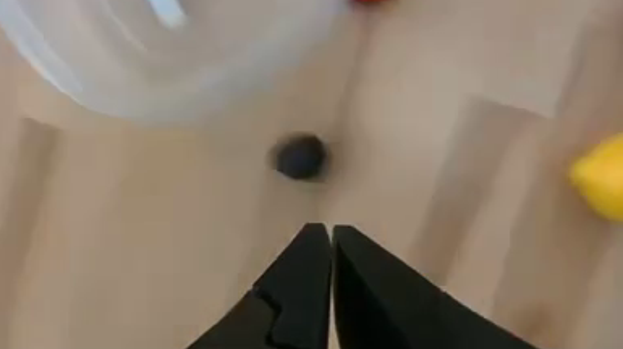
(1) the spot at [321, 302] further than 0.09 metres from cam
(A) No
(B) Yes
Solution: (A) No
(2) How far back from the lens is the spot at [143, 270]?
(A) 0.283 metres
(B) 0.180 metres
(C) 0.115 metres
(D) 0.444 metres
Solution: (A) 0.283 metres
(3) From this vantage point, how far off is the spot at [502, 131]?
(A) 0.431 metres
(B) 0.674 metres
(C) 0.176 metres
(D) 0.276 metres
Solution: (D) 0.276 metres
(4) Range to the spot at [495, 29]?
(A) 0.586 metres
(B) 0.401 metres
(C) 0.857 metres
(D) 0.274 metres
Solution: (D) 0.274 metres
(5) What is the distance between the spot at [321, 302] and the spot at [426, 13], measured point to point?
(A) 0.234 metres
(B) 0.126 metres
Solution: (A) 0.234 metres
